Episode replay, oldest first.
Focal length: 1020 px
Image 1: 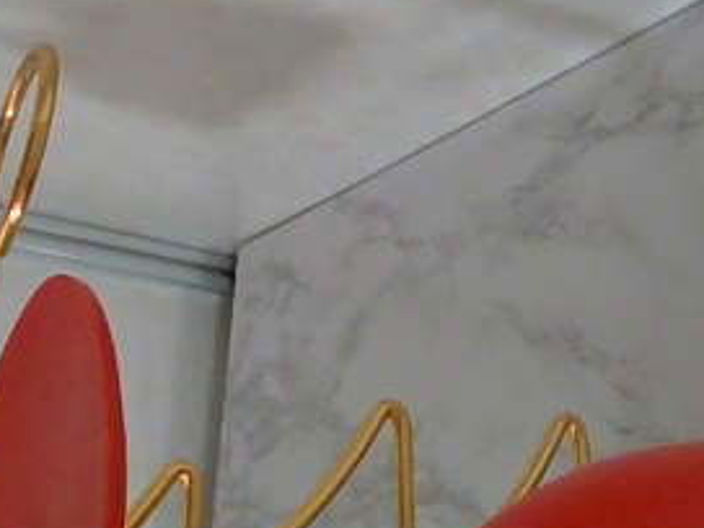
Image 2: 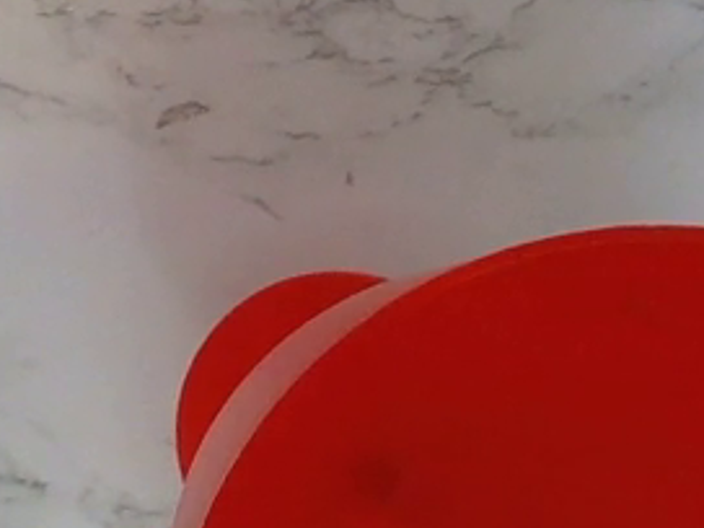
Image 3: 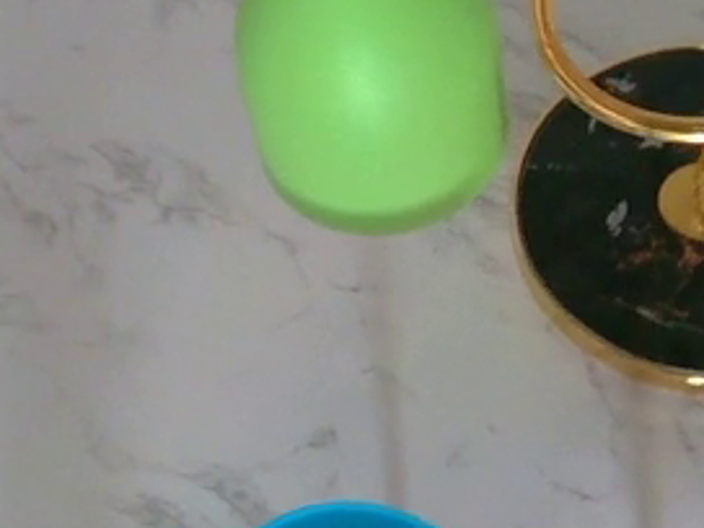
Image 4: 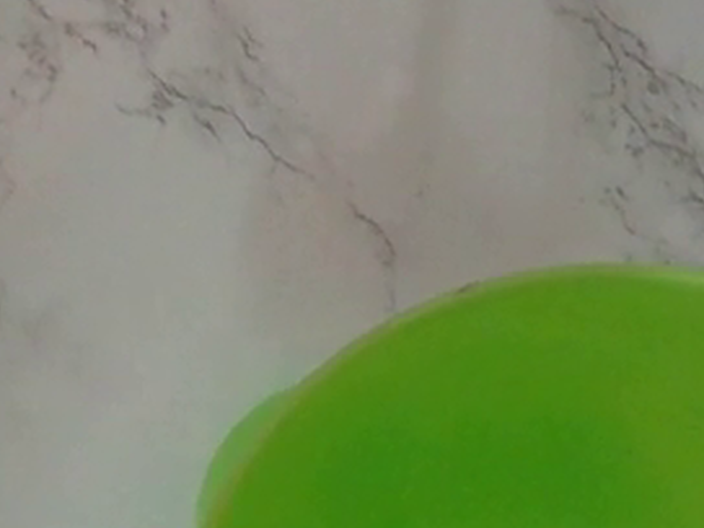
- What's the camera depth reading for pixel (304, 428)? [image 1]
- Depth: 72.6 centimetres.
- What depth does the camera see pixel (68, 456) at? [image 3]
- Its depth is about 47.5 centimetres.
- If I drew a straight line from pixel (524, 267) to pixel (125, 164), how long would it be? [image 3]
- Close to 21.0 centimetres.
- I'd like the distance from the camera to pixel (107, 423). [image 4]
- Looks like 25.0 centimetres.
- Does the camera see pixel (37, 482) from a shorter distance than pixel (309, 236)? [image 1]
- yes
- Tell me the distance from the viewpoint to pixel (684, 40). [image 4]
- Depth: 27.3 centimetres.
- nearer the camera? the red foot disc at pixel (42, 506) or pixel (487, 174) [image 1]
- It's the red foot disc at pixel (42, 506).
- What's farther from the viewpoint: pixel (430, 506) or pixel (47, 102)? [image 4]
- My answer is pixel (47, 102).
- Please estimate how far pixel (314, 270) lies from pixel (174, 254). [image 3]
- I get 7.2 centimetres.
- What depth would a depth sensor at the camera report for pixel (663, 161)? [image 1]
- That's 47.6 centimetres.
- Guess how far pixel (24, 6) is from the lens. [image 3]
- 58.2 centimetres, roughly.
